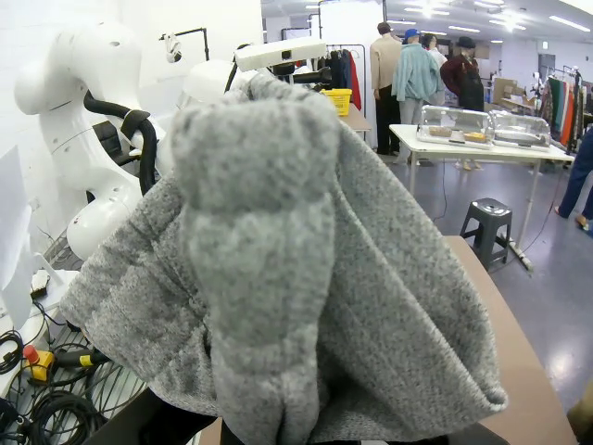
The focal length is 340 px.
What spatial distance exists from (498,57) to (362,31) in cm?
274.3

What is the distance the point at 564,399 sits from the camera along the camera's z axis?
1.108m

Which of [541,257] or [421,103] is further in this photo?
[421,103]

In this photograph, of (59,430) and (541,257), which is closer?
(59,430)

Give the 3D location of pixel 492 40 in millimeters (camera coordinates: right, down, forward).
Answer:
(3293, -3214, 4313)

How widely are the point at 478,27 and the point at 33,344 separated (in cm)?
639.8

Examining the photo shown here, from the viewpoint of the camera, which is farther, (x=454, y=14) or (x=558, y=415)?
(x=454, y=14)

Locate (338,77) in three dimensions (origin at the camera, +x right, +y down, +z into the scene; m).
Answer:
(0.466, -1.711, 3.449)

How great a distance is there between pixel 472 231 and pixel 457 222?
0.457m

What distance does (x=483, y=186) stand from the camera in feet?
10.739

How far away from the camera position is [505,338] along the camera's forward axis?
532 millimetres

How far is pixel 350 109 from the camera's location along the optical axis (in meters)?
2.658

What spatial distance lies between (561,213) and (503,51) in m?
3.525

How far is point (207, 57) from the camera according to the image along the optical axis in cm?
218.1

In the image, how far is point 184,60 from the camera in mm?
2201

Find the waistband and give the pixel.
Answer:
[269,270]

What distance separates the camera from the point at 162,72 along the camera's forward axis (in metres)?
2.280

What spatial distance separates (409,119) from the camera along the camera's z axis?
362.7 centimetres
